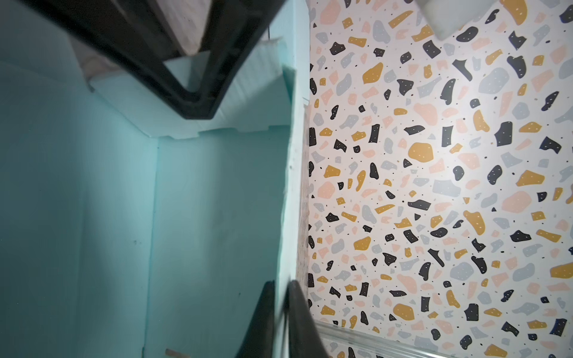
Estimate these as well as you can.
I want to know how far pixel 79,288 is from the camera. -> ~100 mm
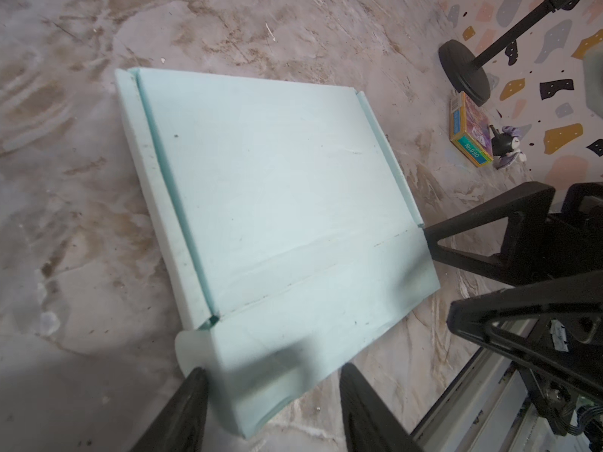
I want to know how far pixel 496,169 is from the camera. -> ~419 mm
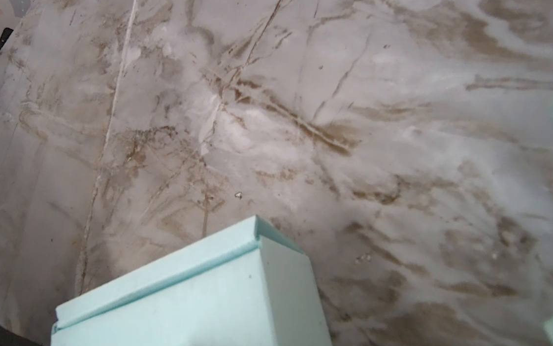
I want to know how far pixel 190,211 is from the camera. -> ~169 mm
